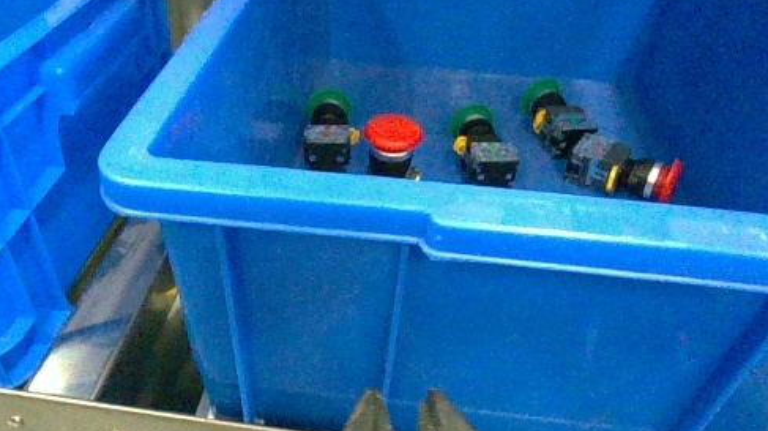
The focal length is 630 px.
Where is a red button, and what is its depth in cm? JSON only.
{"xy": [393, 133], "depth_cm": 47.4}
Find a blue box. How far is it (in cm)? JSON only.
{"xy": [648, 327], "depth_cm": 23.7}
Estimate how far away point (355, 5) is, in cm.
62.6
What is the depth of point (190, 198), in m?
0.212
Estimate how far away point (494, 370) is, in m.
0.268
